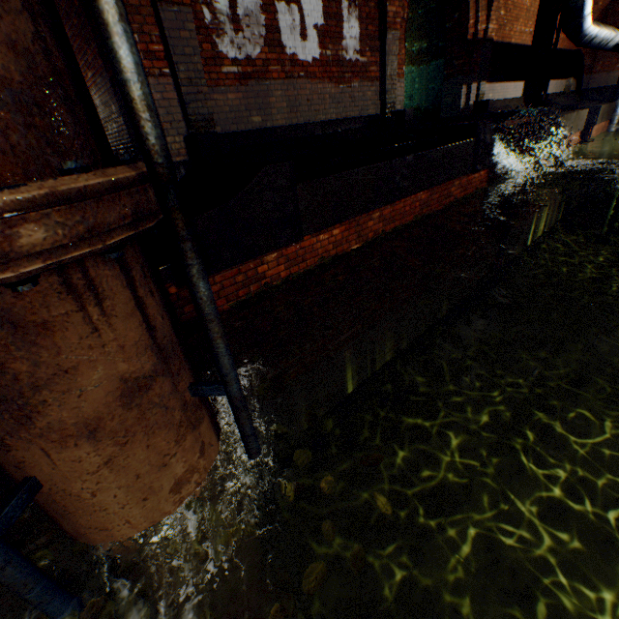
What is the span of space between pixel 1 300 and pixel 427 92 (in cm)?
1392

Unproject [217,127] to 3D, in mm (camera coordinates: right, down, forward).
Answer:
(-1573, -3104, 5270)

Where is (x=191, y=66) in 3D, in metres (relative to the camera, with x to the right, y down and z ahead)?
(-1.75, -3.61, 4.60)

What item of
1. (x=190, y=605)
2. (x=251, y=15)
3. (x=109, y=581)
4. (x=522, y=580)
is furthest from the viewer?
(x=251, y=15)

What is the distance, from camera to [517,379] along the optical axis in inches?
288

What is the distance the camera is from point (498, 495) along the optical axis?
5.32 metres

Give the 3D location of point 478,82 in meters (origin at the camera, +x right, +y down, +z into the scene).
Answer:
(5.46, -7.34, 10.02)

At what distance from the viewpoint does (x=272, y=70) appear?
18.4ft

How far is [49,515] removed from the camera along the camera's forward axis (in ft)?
5.20

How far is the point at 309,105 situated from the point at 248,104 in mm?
1479

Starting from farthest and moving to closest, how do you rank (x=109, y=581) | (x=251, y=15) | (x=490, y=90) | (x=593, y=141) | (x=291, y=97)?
(x=593, y=141) → (x=490, y=90) → (x=291, y=97) → (x=251, y=15) → (x=109, y=581)

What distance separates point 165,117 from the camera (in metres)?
4.65

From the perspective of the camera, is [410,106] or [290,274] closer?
[290,274]

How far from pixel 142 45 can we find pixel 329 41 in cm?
375

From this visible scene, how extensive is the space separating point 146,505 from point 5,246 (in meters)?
1.43

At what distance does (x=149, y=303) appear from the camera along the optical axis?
1.43 meters

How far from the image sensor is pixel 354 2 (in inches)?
247

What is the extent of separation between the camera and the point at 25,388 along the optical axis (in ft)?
3.75

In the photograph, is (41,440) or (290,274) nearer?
(41,440)

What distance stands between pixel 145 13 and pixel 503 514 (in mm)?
9163

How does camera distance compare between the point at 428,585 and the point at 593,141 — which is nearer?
the point at 428,585

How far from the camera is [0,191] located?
859mm

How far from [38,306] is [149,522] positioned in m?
1.32
